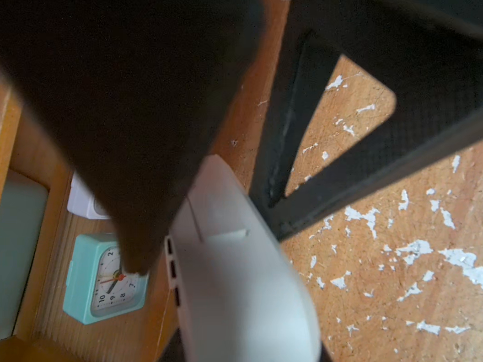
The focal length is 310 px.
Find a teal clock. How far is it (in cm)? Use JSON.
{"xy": [104, 292], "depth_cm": 24.6}
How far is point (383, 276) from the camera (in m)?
0.23
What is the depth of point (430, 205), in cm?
22.0
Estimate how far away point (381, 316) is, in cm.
22.4
